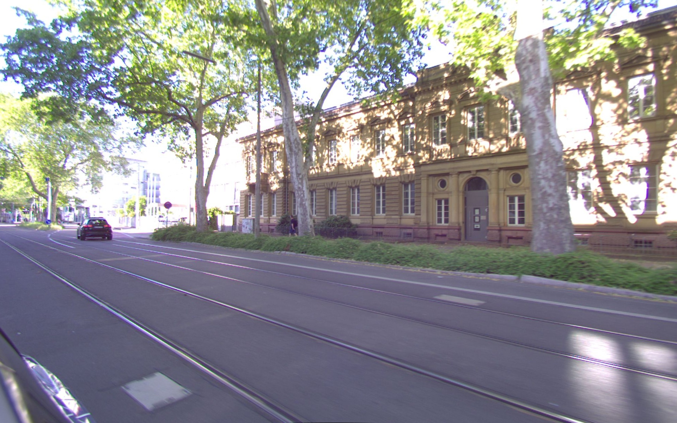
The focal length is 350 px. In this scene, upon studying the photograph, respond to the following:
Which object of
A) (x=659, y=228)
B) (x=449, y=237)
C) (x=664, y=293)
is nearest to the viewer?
(x=664, y=293)

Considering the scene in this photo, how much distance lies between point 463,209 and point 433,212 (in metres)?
2.02

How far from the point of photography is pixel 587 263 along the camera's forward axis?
332 inches

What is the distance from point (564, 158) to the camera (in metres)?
9.18

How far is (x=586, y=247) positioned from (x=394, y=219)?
16.5 meters

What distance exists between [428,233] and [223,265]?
14.9 m

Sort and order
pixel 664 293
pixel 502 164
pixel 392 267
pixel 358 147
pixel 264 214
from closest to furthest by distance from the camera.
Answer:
pixel 664 293 < pixel 392 267 < pixel 502 164 < pixel 358 147 < pixel 264 214

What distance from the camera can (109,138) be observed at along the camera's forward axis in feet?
184

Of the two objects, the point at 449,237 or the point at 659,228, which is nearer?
the point at 659,228

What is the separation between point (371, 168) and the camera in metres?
27.2

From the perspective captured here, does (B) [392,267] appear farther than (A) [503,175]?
No

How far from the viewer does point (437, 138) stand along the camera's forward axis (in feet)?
76.1

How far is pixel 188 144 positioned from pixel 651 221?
3444cm

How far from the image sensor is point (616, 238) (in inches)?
663

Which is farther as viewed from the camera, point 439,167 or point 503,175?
point 439,167

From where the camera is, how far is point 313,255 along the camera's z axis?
14.6 metres

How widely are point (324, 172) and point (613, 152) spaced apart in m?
19.8

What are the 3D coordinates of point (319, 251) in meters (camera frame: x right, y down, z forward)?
(-0.55, 1.66, 14.52)

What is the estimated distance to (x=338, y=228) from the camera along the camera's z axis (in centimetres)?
2540

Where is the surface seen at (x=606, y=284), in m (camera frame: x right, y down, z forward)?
(6.17, 1.64, 7.95)

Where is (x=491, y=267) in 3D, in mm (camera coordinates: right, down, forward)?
(4378, 1531, 9750)

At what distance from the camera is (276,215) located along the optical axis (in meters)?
34.4

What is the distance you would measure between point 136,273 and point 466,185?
1862 centimetres
